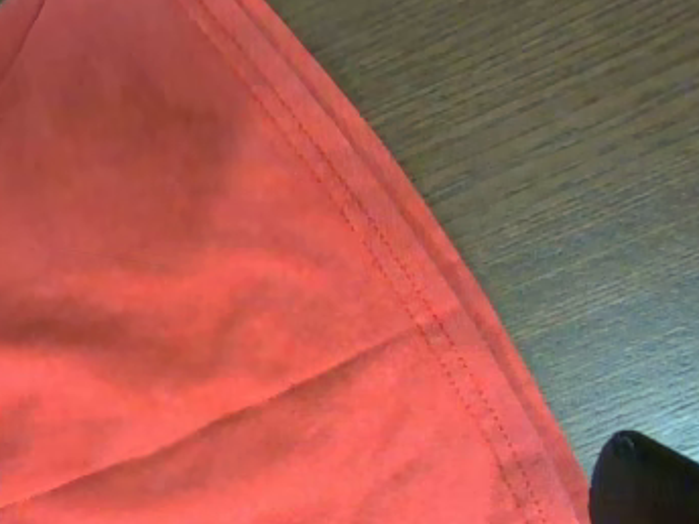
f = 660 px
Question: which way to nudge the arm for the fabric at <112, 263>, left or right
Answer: For alignment with the fabric at <112, 263>, the direction of travel is left.

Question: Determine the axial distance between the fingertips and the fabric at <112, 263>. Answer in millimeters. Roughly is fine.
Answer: The remaining forward travel before the fingers are even with the fabric at <112, 263> is 114mm.

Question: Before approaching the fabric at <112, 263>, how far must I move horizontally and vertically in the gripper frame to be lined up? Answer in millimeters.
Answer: The alignment correction needed for the fabric at <112, 263> in the end effector's frame is 57mm to the left and 28mm down.

